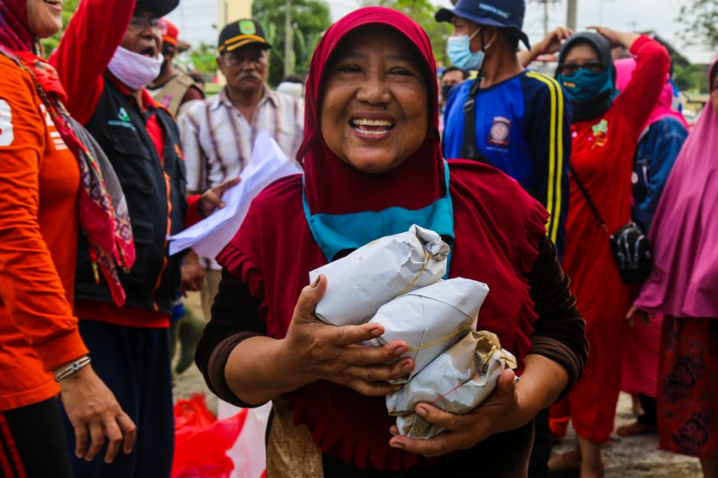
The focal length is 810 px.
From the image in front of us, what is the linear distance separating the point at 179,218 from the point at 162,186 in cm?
23

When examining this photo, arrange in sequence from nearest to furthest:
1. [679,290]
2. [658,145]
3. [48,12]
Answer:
[48,12], [679,290], [658,145]

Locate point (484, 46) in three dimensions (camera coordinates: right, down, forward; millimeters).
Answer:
(553, -854, 3515)

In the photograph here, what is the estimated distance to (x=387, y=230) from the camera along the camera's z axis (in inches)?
60.6

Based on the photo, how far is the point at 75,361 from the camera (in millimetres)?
1858

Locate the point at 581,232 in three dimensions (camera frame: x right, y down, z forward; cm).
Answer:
(108, -3, 388)

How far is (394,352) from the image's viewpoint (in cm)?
125

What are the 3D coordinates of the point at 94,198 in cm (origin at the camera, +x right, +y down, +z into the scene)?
(-71, -11, 218)

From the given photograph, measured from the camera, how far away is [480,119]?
343 cm

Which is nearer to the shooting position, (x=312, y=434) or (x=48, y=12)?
(x=312, y=434)

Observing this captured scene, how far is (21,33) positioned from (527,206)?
142 cm

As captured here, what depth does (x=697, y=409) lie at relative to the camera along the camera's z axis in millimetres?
3718

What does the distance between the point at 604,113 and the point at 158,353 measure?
96.9 inches

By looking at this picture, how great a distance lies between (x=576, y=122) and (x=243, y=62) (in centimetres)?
192

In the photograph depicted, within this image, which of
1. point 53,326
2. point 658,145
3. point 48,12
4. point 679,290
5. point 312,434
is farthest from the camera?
point 658,145

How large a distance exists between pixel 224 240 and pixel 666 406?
2.23 m

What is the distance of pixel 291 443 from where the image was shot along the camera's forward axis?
1.61 meters

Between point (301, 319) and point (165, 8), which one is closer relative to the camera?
point (301, 319)

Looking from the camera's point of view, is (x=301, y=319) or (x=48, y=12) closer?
(x=301, y=319)

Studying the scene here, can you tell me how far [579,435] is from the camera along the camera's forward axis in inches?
154

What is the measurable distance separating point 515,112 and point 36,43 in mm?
1897

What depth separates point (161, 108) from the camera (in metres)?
3.16

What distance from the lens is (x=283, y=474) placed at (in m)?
1.63
